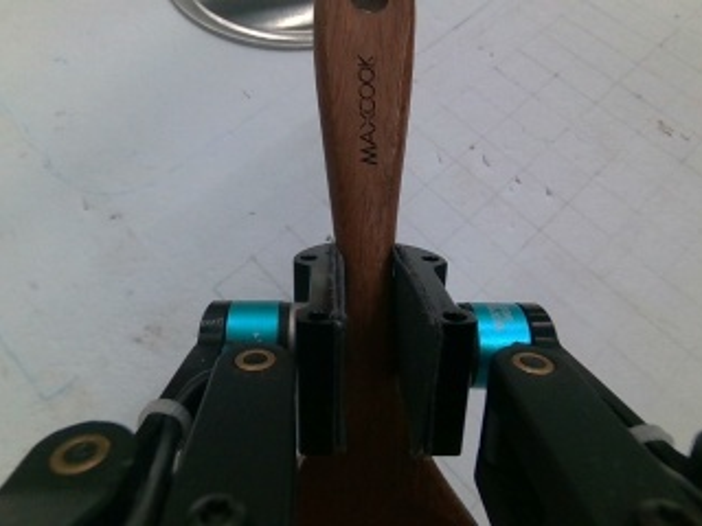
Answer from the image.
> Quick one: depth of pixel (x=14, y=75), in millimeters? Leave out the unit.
221
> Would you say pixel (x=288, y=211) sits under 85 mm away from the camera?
no
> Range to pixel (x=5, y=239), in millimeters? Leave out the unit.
186
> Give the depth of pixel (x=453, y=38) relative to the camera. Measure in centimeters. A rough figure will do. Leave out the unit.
25
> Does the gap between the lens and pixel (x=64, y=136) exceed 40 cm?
no
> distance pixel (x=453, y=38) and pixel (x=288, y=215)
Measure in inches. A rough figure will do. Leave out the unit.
5
